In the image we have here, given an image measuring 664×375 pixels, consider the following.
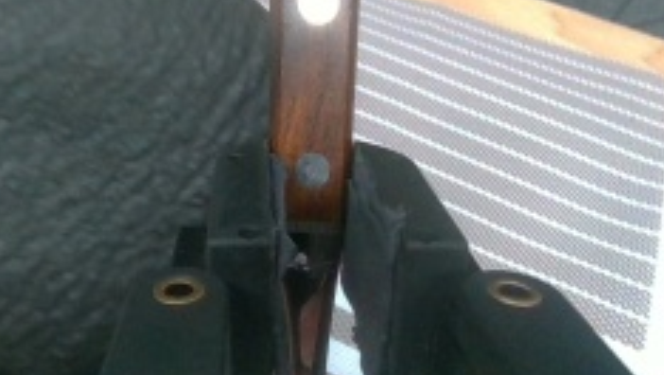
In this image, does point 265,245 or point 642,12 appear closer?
point 265,245

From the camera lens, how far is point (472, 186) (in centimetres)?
25.1

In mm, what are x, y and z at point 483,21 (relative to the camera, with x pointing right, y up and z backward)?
(76, 85, -326)

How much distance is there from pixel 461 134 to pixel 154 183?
0.129 m

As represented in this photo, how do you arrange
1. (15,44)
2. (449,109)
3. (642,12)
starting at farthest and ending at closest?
(642,12) > (449,109) > (15,44)

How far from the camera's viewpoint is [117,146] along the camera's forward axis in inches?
8.74

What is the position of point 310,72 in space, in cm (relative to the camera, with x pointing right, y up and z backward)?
(-0.3, 1.6, -8.4)

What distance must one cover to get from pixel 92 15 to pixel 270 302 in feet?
0.714

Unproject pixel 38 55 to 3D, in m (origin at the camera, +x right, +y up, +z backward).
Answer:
(-0.120, 0.054, -0.238)

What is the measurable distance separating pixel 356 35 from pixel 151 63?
0.177 meters

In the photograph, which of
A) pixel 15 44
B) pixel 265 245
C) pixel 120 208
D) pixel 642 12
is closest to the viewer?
pixel 265 245

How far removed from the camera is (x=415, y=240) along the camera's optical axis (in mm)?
74

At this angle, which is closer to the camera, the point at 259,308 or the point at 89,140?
the point at 259,308

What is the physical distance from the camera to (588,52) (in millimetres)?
337

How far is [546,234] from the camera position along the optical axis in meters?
0.243

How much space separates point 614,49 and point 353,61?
301 millimetres

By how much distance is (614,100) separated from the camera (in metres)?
0.295

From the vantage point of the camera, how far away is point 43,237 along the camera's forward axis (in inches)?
7.76

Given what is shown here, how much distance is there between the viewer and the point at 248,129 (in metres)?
0.230

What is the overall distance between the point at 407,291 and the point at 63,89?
201 mm

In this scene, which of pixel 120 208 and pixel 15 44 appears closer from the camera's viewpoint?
pixel 120 208

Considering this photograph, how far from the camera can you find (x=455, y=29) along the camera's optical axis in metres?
0.312

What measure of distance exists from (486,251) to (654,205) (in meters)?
0.075
